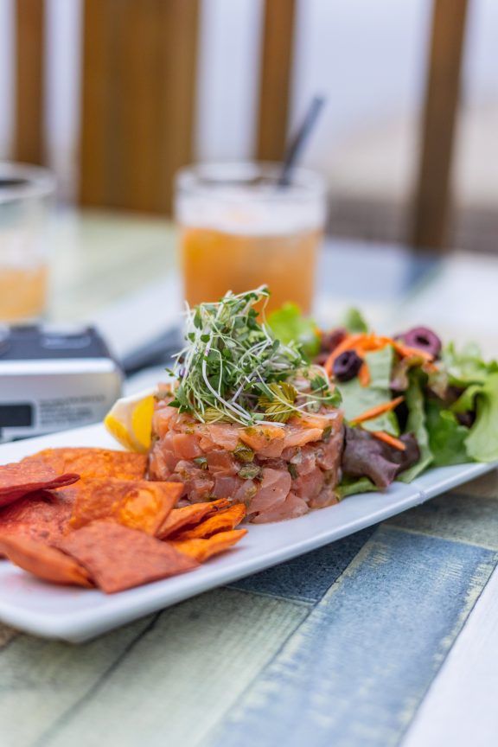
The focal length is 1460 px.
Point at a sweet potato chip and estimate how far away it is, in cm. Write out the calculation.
Location: (124, 556)
Opposite edges: (58, 544), (194, 566)
Size in pixels = sqrt((194 - 58)**2 + (566 - 544)**2) = 138 px
Actual size ~ 5.2 cm
Depth = focal length * actual size / size in pixels = 1460 * 5.2 / 138 = 55.0 cm
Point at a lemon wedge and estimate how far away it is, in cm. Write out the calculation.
Location: (132, 421)
Opposite edges: (128, 449), (137, 393)
Size in pixels = sqrt((137 - 128)**2 + (449 - 393)**2) = 57 px
Actual size ~ 2.6 cm
Depth = focal length * actual size / size in pixels = 1460 * 2.6 / 57 = 66.6 cm
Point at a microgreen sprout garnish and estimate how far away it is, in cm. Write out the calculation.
Location: (244, 366)
Opposite edges: (187, 336), (334, 404)
Size in pixels = sqrt((334 - 187)**2 + (404 - 336)**2) = 162 px
Actual size ~ 7.2 cm
Depth = focal length * actual size / size in pixels = 1460 * 7.2 / 162 = 64.9 cm
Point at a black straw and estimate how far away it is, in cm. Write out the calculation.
Location: (299, 140)
Opposite edges: (278, 186), (320, 96)
Size in pixels = sqrt((320 - 278)**2 + (186 - 96)**2) = 99 px
Actual size ~ 6.1 cm
Depth = focal length * actual size / size in pixels = 1460 * 6.1 / 99 = 90.0 cm
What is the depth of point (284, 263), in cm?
90.9
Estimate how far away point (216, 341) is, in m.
0.651
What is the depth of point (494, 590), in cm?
60.2
